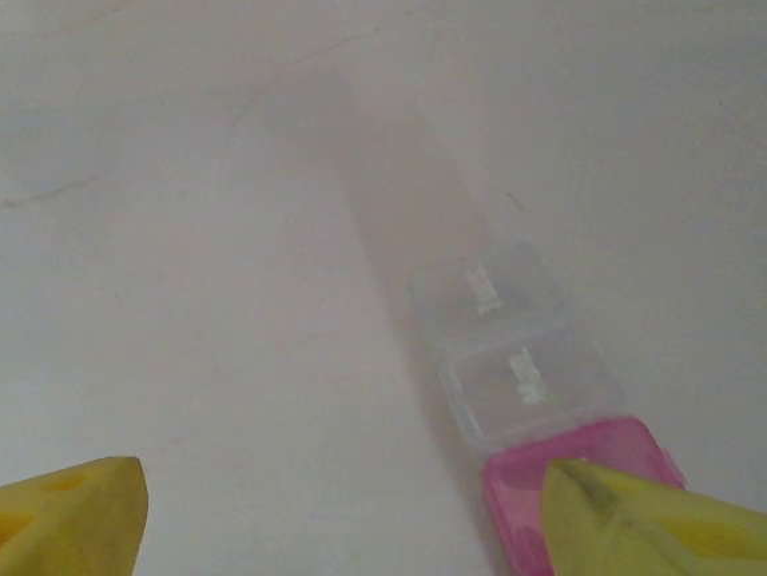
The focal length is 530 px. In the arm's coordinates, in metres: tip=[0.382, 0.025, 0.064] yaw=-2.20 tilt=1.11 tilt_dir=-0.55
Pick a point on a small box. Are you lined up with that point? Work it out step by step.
Small box: pixel (520, 380)
Spot straight below the gripper: (375, 545)
Error right in the picture ≈ 0.043 m
Error up in the picture ≈ 0.043 m
Picture right, in the arm's axes = (cos(yaw), sin(yaw)) = (cos(-2.20), sin(-2.20)) = (-0.589, -0.808)
Picture up, in the arm's axes = (-sin(yaw), cos(yaw)) = (0.808, -0.589)
Move = error right × picture right + error up × picture up = 0.043 × (-0.589, -0.808) + 0.043 × (0.808, -0.589) = (0.009, -0.060) m
New position = tip + move = (0.382, 0.025) + (0.009, -0.060) = (0.391, -0.035) m
Distance to move = √(0.009² + (-0.060)²) = 0.061 m
Lined up (within 0.02 m)? 0.061 ≥ 0.02, so no
